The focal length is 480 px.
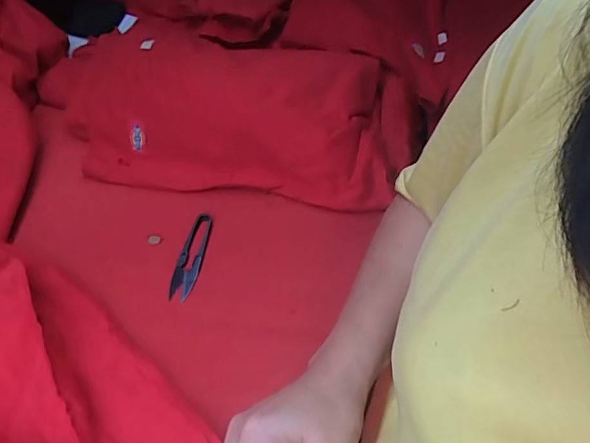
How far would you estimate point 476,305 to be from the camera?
0.234m

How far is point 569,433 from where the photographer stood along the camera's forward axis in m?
0.188

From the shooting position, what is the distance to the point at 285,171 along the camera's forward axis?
1.730ft

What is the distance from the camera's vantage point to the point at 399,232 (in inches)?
15.44

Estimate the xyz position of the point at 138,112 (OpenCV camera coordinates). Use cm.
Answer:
(-17.9, -12.5, 53.8)

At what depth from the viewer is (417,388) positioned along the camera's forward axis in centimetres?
25.1

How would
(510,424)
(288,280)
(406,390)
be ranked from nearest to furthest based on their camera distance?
(510,424)
(406,390)
(288,280)

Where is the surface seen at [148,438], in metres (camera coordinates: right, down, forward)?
(-0.108, 0.159, 0.346)

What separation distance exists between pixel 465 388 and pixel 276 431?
4.06 inches

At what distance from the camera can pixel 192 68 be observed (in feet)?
1.814

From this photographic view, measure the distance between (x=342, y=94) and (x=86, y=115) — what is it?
0.300 meters

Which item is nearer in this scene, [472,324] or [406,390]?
[472,324]

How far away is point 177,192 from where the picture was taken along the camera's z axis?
1.712 ft

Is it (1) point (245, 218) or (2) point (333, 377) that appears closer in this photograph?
(2) point (333, 377)

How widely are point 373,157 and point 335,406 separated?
1.035ft

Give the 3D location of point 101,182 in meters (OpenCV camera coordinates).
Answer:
(-0.215, -0.044, 0.517)

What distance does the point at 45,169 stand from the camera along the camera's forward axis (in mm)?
522

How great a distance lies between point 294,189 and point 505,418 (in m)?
0.352

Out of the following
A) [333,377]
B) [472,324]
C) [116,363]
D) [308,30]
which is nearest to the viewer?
[472,324]

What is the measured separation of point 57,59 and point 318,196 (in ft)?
1.296

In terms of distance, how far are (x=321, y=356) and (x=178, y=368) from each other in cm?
14.3

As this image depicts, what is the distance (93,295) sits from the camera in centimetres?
42.8

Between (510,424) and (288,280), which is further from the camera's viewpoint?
(288,280)
